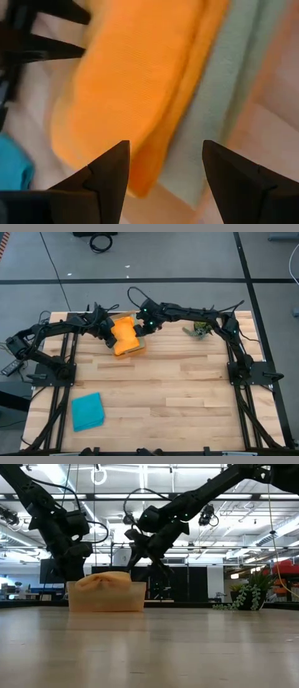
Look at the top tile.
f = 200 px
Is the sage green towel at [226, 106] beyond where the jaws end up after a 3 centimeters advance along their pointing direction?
yep

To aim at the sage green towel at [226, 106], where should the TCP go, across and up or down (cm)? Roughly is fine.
right 5 centimeters and up 0 centimeters

